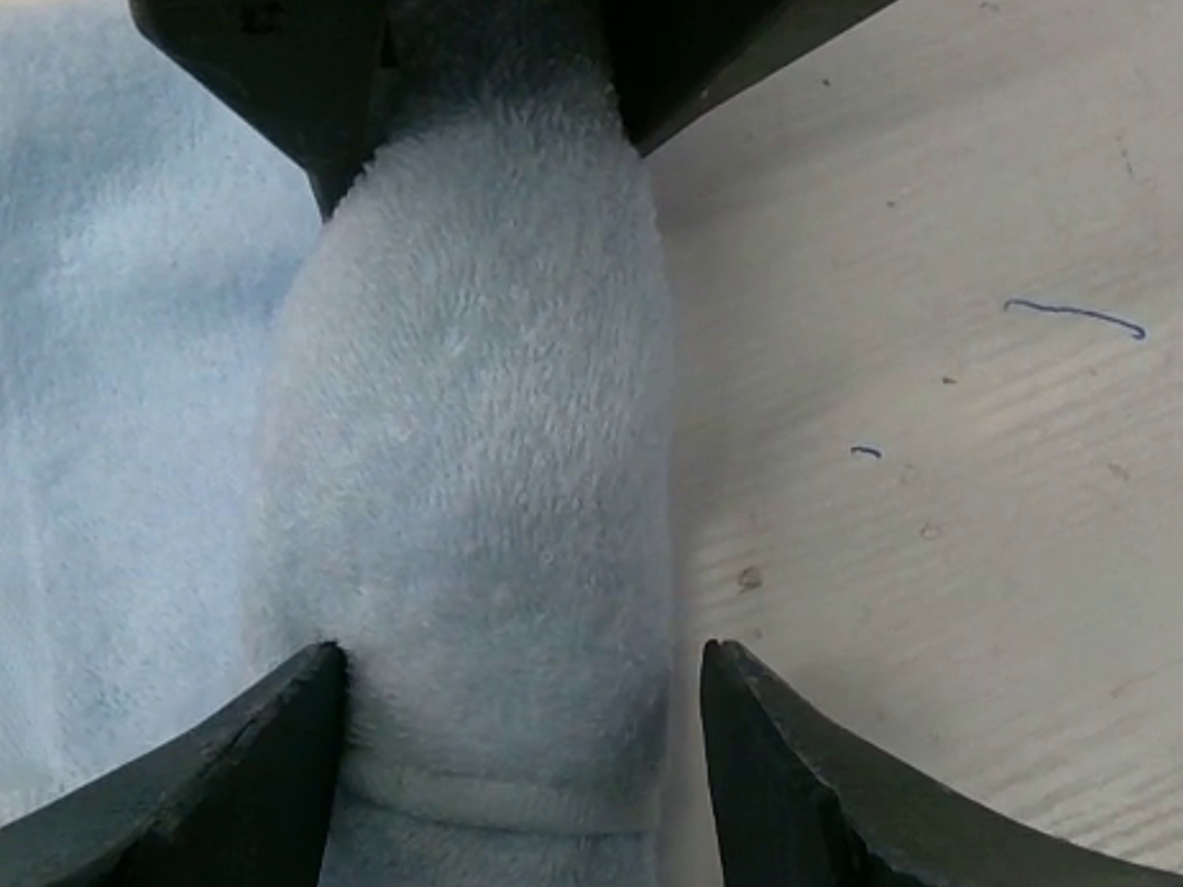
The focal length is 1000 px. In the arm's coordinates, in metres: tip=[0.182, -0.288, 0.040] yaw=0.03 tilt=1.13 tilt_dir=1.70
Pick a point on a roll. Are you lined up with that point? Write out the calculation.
Roll: pixel (476, 471)
Spot straight below the gripper: (498, 679)
Offset right in the image ~ 0.003 m
Offset up in the image ~ 0.024 m
Image right, in the arm's axes = (cos(yaw), sin(yaw)) = (cos(0.03), sin(0.03)) = (1.000, 0.030)
Image up, in the arm's axes = (-sin(yaw), cos(yaw)) = (-0.030, 1.000)
Move = offset right * image right + offset up * image up = 0.003 * (1.000, 0.030) + 0.024 * (-0.030, 1.000) = (0.002, 0.024) m
Target = tip + move = (0.182, -0.288) + (0.002, 0.024) = (0.184, -0.264) m
Length of the move = sqrt(0.002**2 + 0.024**2) = 0.024 m
Lined up (within 0.02 m)? 0.024 >= 0.02, so no
